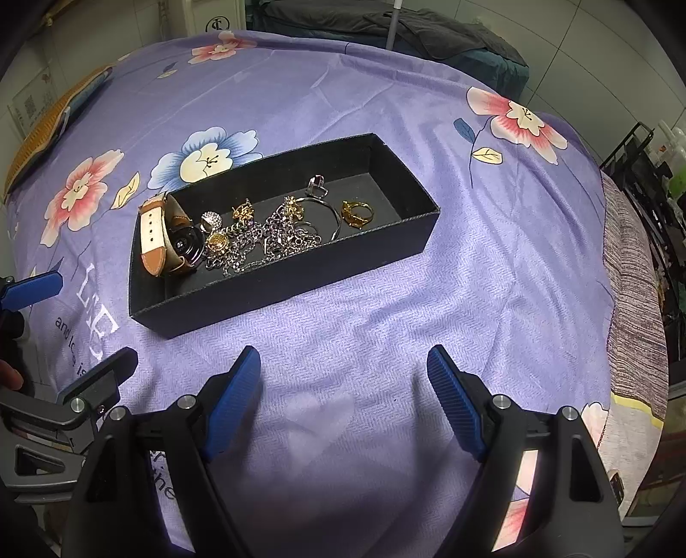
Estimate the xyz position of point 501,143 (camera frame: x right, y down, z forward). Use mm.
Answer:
(198, -167, 252)

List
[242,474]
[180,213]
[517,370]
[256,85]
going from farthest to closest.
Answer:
[256,85] → [180,213] → [517,370] → [242,474]

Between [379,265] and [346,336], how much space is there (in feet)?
0.17

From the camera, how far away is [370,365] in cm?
14.8

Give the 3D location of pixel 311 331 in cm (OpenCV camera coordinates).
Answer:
(-1.9, 3.3, 15.9)

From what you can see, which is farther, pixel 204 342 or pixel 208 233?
pixel 208 233

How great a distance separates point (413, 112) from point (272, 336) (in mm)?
296

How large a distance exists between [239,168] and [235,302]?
96 millimetres

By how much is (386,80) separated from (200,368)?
16.44 inches

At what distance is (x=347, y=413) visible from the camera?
0.13 meters

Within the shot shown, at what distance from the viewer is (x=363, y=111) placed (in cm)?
26.9

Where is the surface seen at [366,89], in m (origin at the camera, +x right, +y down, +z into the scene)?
(0.033, -0.257, 0.293)

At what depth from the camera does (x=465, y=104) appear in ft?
0.92

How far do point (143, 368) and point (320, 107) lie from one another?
0.32 metres

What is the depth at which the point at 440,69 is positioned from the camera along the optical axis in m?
0.32

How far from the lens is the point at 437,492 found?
10.7cm

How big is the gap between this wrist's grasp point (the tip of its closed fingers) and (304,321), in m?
0.04

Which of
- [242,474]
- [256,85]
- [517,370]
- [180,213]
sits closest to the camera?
[242,474]

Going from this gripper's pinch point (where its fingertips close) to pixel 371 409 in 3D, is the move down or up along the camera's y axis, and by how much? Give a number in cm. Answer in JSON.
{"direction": "down", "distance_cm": 3.7}

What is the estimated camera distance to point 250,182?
18.2 centimetres

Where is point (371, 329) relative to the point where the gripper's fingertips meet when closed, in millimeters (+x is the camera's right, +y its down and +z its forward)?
(17, -5, 29)

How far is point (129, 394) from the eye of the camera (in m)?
0.12

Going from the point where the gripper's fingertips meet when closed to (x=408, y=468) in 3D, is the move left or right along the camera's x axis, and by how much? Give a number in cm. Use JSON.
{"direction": "right", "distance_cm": 3.6}

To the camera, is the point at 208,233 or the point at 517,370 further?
the point at 208,233

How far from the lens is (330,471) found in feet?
0.39

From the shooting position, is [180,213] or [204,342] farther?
[180,213]

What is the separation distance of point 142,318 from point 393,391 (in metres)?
0.15
